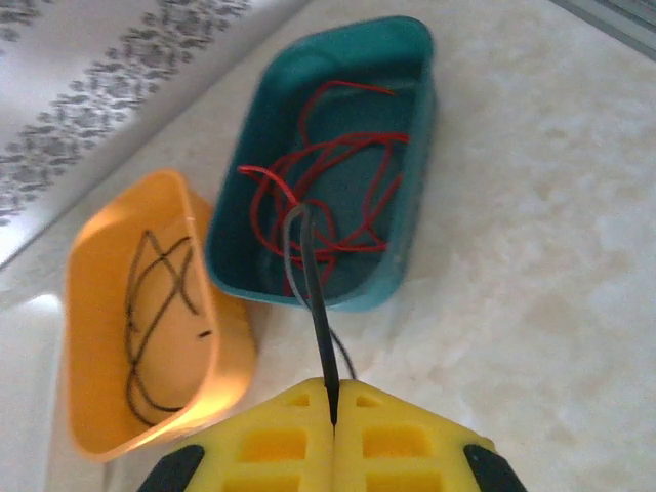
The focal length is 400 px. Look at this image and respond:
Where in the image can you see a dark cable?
(316, 296)

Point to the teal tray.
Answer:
(409, 124)

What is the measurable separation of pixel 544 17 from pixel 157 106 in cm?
45.4

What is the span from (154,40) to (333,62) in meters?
0.24

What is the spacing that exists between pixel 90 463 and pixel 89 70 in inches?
16.86

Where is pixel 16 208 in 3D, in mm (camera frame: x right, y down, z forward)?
(-438, -59, 561)

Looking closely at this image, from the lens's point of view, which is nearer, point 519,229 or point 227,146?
point 519,229

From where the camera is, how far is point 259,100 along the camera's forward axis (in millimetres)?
368

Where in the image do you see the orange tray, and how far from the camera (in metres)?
[92, 246], 0.424 metres

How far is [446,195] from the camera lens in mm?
318

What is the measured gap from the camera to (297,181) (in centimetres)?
38.5

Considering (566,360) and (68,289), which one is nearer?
(566,360)

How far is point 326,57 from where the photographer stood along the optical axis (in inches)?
14.68

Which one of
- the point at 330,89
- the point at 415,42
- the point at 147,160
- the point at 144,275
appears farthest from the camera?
the point at 147,160

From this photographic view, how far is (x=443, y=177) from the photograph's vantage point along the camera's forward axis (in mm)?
324

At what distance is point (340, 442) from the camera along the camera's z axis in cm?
6.5

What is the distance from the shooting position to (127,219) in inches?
16.93

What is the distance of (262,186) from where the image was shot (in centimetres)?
36.1

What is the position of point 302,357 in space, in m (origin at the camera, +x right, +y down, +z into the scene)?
(-0.020, 0.086, 0.323)

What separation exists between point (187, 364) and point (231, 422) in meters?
0.33
